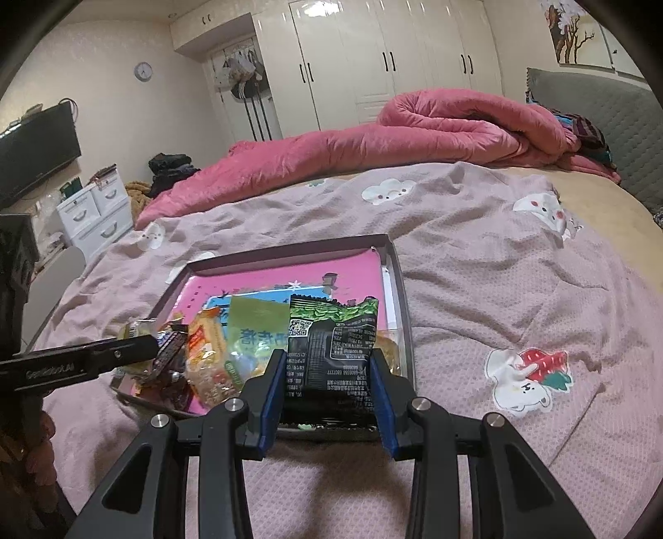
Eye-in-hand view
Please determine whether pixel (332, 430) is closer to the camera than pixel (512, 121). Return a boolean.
true
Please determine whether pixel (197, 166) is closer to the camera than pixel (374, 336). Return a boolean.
false
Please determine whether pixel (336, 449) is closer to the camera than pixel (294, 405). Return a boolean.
false
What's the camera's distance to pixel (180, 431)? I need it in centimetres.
about 6.3 cm
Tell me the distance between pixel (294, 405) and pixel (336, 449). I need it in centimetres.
about 7.2 cm
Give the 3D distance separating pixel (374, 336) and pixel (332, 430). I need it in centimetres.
about 6.8 cm
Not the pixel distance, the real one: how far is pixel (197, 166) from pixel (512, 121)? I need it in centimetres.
about 285.3 cm
